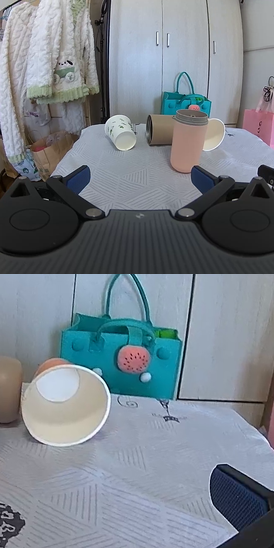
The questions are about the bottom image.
Let's figure out how wide the plain white paper cup at (64, 405) is.
8.5 centimetres

Pick the farther one: the teal bag at (121, 358) or the brown cup at (7, 395).
the teal bag

